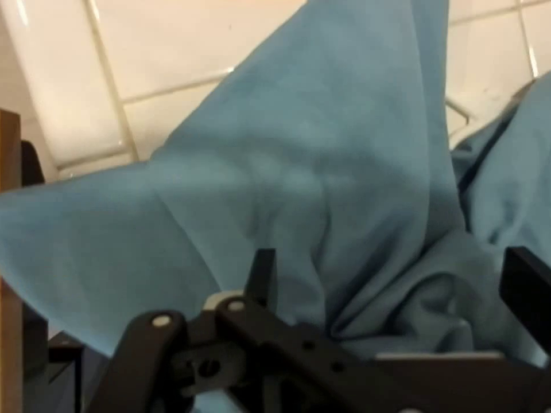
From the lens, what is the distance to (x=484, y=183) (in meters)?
0.20

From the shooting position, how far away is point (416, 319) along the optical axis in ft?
0.58

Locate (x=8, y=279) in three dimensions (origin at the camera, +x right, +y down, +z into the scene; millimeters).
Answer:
(-129, 36, 217)

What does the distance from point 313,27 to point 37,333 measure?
15.17 inches

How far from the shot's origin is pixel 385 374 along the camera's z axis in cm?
7.8

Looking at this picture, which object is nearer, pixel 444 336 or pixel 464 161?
pixel 444 336

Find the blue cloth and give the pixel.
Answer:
[315,172]

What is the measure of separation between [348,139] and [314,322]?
0.274ft

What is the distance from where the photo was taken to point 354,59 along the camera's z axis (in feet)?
0.61

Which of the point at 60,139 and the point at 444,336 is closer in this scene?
the point at 444,336

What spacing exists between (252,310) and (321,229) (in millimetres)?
81

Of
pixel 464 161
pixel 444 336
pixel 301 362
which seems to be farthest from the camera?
pixel 464 161

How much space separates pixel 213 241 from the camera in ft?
0.64

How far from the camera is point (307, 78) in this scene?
19.1 cm

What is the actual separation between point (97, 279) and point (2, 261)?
0.154ft

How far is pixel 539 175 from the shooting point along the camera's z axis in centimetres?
19.6

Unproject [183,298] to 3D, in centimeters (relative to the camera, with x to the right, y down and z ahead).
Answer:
(-4.4, 4.4, 20.6)

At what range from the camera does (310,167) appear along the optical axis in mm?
196
